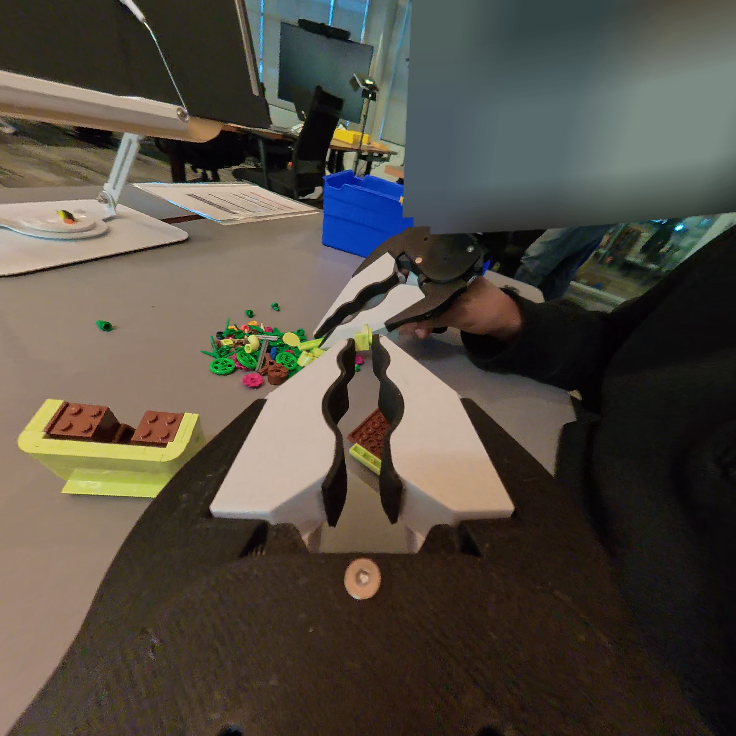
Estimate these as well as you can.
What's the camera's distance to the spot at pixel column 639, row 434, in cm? The distance from the camera to the spot at pixel column 639, row 434 is 20.9 cm.
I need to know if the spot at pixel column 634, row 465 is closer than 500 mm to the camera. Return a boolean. true
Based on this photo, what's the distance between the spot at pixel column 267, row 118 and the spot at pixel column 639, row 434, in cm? As the crow flies, the spot at pixel column 267, row 118 to the spot at pixel column 639, row 434 is 54.4 cm.
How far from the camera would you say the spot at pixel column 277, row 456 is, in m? The range from the camera to the spot at pixel column 277, row 456 is 0.076 m.
